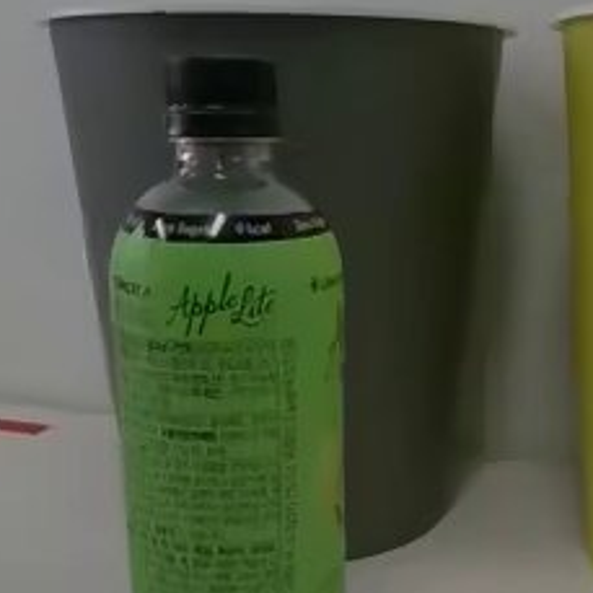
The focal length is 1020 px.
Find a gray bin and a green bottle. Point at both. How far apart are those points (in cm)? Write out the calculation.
Gray bin: at (397, 141), depth ≈ 38.9 cm
Green bottle: at (223, 306), depth ≈ 25.4 cm
Gap in the image plane ≈ 8.0 cm
Depth gap = 38.9 - 25.4 = 13.5 cm
Total distance = sqrt(gap in the image plane^2 + depth gap^2) = sqrt(8.0^2 + 13.5^2) = 15.7 cm
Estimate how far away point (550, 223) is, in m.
0.534
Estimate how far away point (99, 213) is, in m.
0.404
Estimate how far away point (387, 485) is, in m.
0.447
